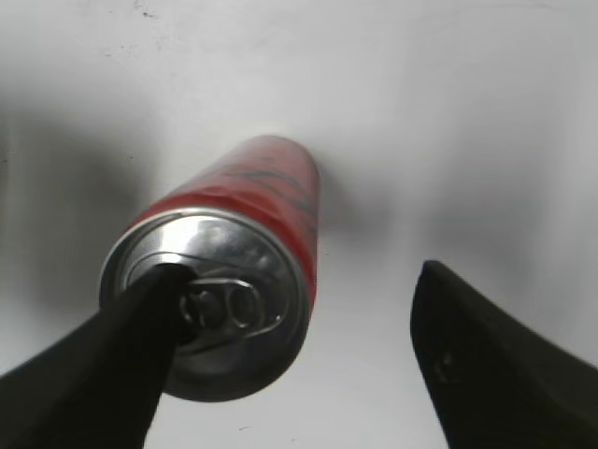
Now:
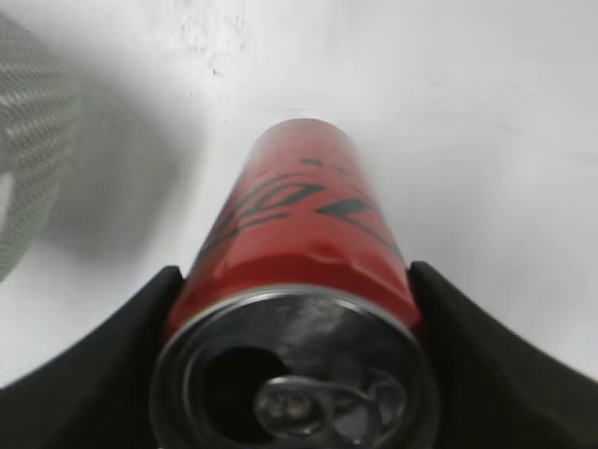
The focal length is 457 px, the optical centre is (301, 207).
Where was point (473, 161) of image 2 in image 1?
[498, 24]
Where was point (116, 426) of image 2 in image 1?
on the gripper
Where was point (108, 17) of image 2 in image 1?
out of view
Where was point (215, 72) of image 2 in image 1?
out of view
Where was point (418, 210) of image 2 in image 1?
[429, 111]
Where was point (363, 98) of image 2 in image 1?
out of view
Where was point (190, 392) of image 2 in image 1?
moved
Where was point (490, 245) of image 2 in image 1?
[537, 140]
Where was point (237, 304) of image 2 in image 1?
moved
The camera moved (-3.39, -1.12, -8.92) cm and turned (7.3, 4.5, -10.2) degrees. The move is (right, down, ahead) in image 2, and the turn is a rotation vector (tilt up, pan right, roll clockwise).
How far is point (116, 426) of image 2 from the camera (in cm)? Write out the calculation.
In image 1: it moves with the camera, so can't triangulate
Depth by eye ≈ 7.2 cm
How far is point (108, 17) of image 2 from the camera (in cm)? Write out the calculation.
In image 1: out of view, so can't triangulate
Depth by eye ≈ 34.2 cm
